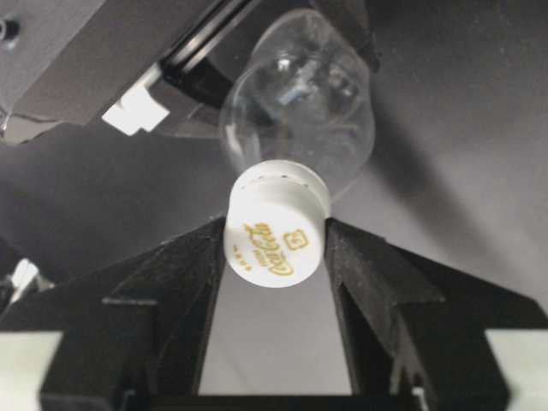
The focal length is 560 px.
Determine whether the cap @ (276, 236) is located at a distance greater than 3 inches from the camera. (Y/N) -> Y
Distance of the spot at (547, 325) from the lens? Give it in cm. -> 8.0 centimetres
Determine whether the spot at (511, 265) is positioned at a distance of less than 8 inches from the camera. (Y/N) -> N
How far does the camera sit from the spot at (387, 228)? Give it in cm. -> 37.1 centimetres
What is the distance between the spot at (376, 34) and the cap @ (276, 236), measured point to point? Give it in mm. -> 199 millimetres
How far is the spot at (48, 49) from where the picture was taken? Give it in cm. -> 13.9 centimetres
